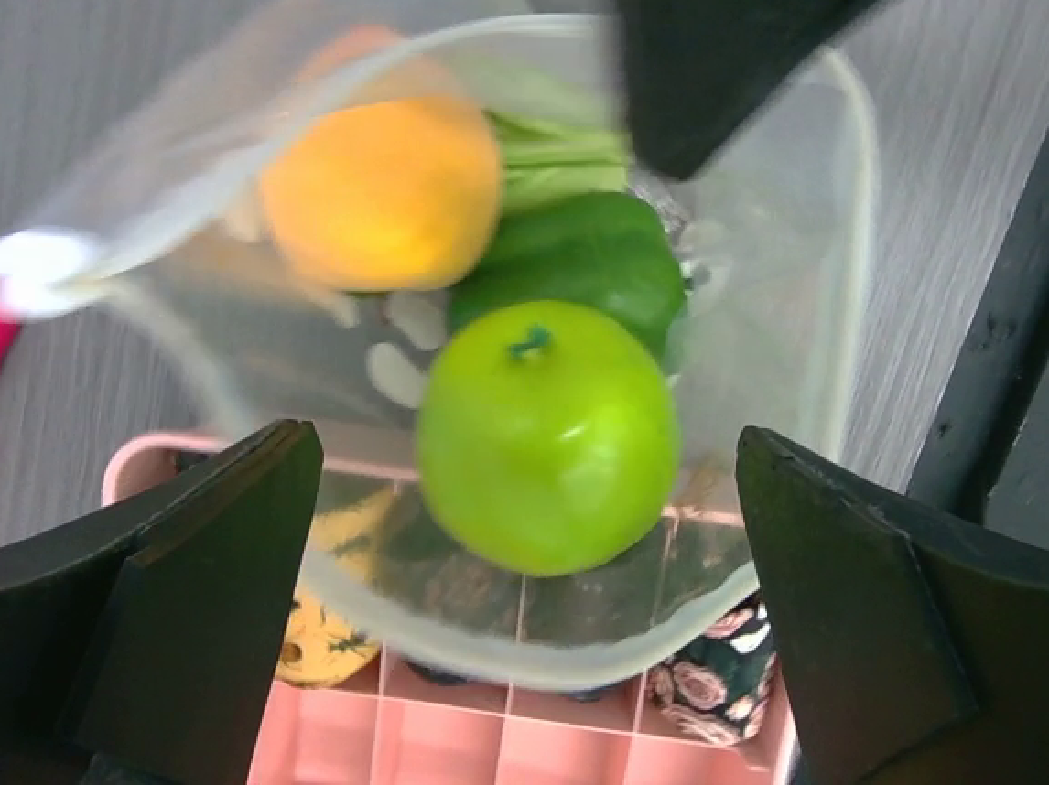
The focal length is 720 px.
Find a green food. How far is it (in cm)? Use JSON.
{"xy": [595, 249], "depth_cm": 25.1}
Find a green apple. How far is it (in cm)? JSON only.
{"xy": [546, 418], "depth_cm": 18.2}
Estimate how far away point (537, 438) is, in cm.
18.2
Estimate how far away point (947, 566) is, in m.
0.076
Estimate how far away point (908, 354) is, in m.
0.358
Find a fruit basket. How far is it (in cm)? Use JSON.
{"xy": [383, 729], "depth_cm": 39.2}
